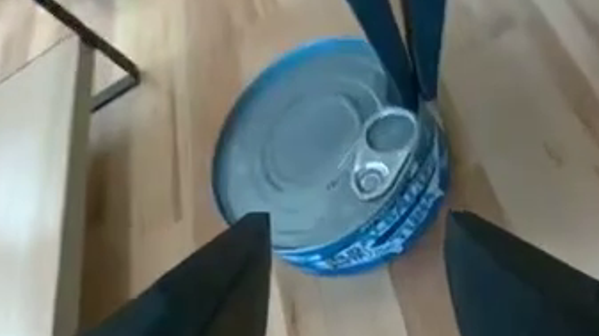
How far must the arm move sideways so the gripper is aligned with the can at (331, 159)?
Left: 0.4 cm.
With 20 cm more along my pointing direction, would I still be short of the can at (331, 159)?
No.
